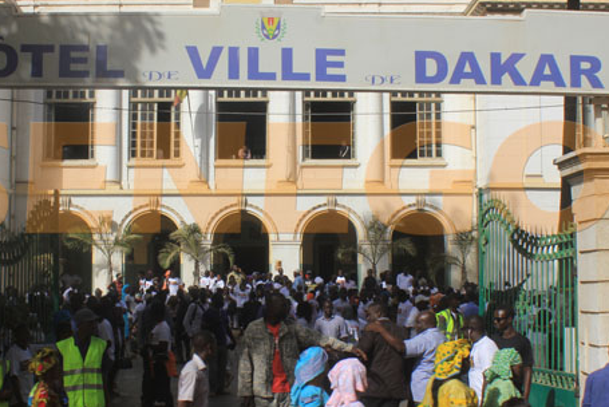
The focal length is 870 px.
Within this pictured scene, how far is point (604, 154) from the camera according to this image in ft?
25.4

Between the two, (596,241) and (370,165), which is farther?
(370,165)

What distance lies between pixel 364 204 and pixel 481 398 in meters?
21.5

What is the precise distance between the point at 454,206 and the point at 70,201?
1284 cm

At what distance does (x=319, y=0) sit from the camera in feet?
98.6

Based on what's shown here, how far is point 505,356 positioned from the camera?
7333 mm

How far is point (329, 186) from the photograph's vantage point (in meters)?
29.4

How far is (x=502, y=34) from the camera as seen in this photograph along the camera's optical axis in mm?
8659

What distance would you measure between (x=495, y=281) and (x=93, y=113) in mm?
21817

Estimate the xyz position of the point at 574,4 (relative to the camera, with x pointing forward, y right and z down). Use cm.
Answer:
(1265, 383, -282)

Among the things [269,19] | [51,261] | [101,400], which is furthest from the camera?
[51,261]

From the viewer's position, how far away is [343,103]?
3050 cm

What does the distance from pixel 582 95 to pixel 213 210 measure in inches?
842

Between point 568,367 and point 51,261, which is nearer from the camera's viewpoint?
point 568,367

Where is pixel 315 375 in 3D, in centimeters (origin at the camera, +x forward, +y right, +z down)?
(661, 8, 130)

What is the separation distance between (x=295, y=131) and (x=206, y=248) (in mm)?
4896

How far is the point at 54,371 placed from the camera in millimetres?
6182

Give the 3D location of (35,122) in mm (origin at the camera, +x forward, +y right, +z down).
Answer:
(29317, -9133, -2752)

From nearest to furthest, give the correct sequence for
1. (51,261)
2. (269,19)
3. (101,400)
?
(101,400) < (269,19) < (51,261)

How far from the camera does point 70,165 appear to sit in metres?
29.3

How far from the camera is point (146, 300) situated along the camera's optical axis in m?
14.8

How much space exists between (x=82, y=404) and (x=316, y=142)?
2335cm
